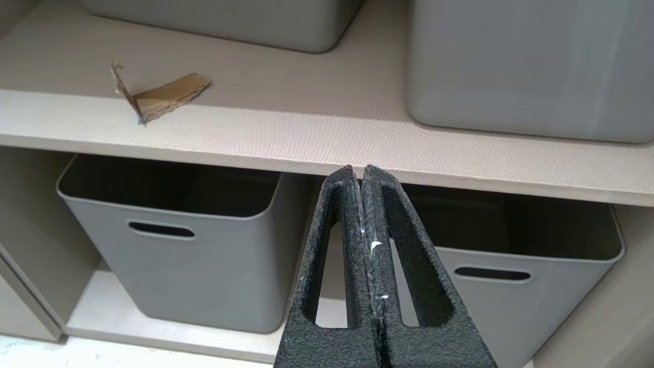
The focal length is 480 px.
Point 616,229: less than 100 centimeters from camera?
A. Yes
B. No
A
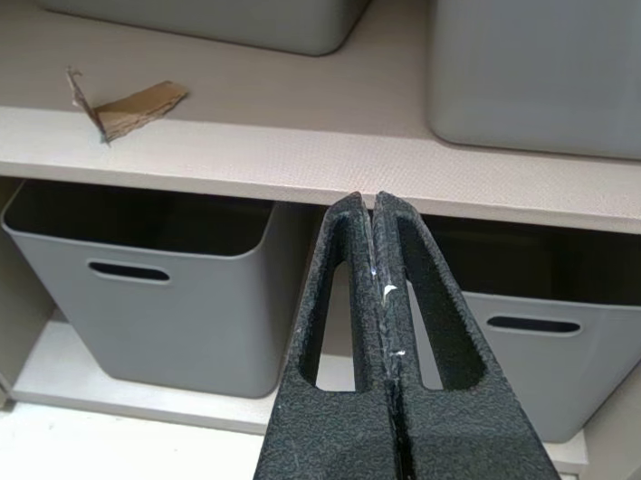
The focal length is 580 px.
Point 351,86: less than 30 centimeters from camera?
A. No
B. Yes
A
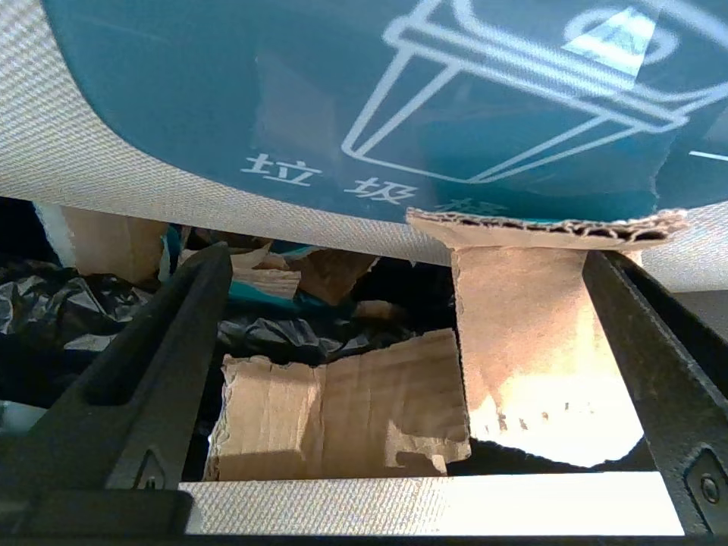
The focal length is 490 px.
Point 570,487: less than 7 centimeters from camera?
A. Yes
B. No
B
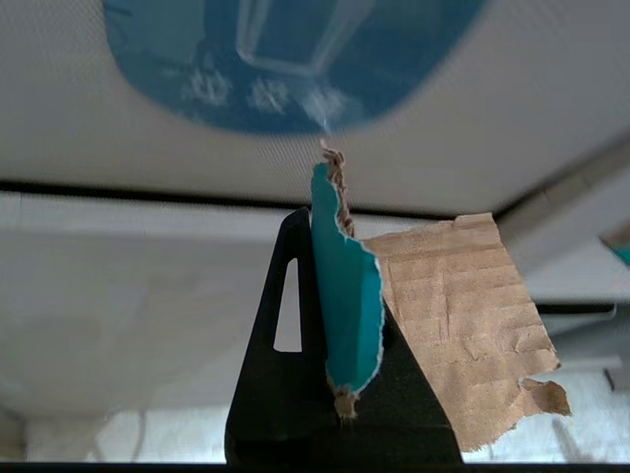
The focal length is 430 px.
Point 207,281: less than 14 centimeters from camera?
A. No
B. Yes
A
